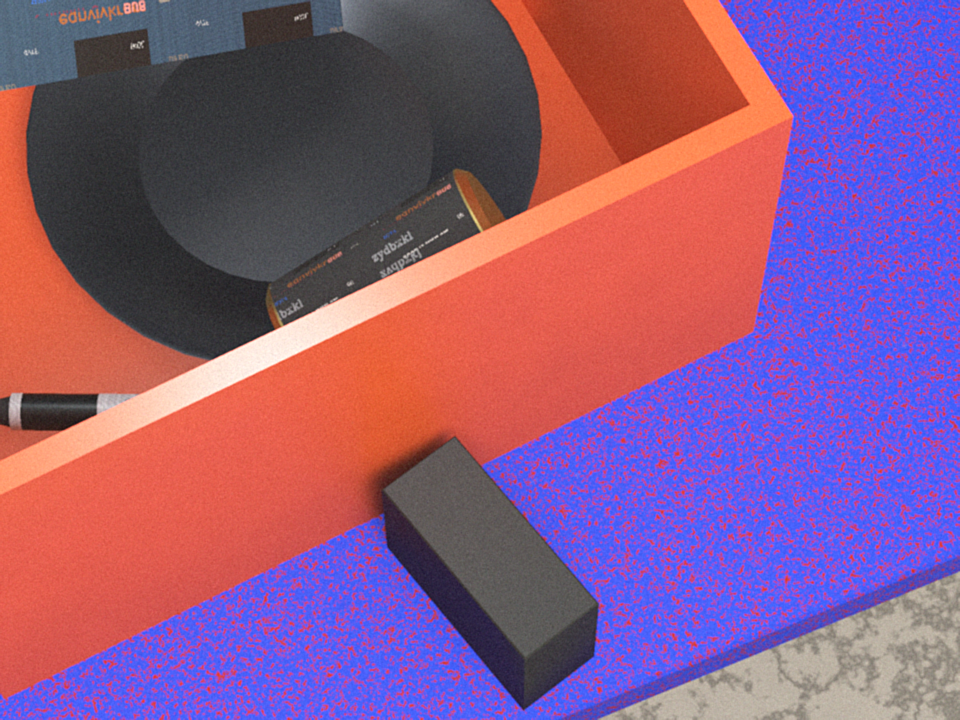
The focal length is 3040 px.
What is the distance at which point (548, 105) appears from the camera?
1.53 metres

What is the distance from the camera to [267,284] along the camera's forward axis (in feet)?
4.87

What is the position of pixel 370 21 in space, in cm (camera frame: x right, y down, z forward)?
(-5.6, -17.2, 154.1)

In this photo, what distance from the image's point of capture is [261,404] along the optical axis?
126.3 cm

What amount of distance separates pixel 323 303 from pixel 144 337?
138mm

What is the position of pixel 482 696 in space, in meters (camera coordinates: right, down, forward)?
(0.001, 0.156, 1.407)

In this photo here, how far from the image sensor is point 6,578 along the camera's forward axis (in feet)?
4.22

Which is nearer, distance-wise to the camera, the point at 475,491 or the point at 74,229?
the point at 475,491

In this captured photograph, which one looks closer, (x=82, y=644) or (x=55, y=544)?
(x=55, y=544)

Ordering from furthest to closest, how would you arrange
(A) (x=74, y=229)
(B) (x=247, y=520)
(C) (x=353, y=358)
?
1. (A) (x=74, y=229)
2. (B) (x=247, y=520)
3. (C) (x=353, y=358)

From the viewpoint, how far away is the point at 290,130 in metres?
1.52

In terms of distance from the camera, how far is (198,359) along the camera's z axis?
1.47 metres

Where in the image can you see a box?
(490, 572)

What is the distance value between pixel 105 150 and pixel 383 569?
259 millimetres

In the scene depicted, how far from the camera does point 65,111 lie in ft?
4.96

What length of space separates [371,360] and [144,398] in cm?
10.5

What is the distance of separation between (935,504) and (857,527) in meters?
0.04

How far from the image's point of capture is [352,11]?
5.063 ft
